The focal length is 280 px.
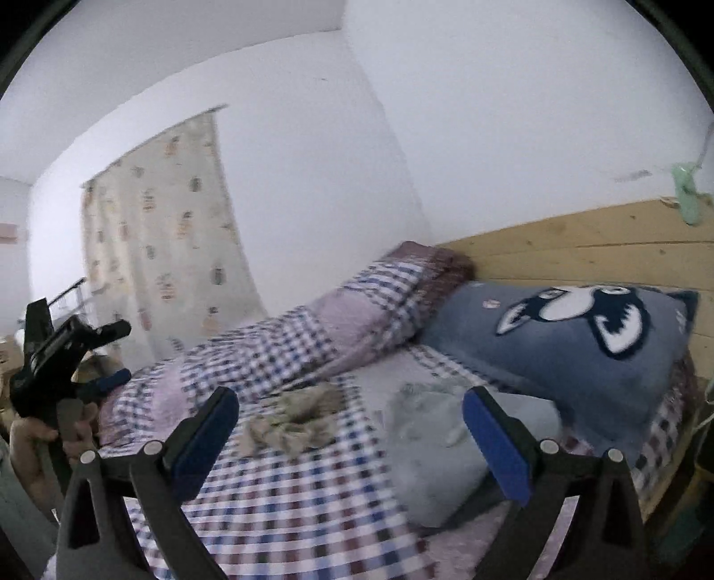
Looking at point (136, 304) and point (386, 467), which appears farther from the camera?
point (136, 304)

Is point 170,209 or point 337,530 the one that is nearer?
point 337,530

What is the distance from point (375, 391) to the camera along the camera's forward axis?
834 millimetres

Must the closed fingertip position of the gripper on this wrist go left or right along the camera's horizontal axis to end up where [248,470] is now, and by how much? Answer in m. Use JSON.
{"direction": "left", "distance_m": 0.257}

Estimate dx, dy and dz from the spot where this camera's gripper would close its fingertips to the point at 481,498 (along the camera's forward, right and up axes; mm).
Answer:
(156, 180, -229)

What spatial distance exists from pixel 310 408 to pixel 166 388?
0.693m

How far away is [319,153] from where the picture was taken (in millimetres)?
1430

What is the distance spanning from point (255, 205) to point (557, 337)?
1496mm

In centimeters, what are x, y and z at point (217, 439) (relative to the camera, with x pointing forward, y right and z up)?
(8.1, -4.8, -4.6)

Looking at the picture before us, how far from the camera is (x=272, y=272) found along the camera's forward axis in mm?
1446

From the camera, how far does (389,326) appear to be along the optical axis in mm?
1054

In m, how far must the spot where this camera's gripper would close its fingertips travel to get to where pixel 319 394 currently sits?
0.677

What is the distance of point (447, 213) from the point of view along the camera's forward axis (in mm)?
1311

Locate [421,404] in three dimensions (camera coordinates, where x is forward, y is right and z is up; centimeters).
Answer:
(51.2, 13.7, -19.1)

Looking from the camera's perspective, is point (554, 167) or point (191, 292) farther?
point (191, 292)

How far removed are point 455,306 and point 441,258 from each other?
227 millimetres

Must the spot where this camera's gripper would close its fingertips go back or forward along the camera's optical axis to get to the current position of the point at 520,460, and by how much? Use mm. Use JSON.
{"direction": "back", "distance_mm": 71}

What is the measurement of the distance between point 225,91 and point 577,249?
210.0 centimetres

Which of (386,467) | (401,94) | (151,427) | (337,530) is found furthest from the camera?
(401,94)

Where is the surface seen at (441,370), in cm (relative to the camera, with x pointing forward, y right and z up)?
(83.2, 28.5, -19.9)

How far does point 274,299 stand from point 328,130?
107.9 cm

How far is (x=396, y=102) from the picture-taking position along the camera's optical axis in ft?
4.285

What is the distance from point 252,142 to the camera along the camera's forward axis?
135.4 centimetres

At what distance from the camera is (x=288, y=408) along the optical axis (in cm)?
71.8

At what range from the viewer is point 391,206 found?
1.521 meters

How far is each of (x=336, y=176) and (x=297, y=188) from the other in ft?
0.775

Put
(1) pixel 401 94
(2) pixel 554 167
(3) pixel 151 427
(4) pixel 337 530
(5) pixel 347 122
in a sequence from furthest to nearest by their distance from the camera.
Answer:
1. (5) pixel 347 122
2. (1) pixel 401 94
3. (3) pixel 151 427
4. (2) pixel 554 167
5. (4) pixel 337 530
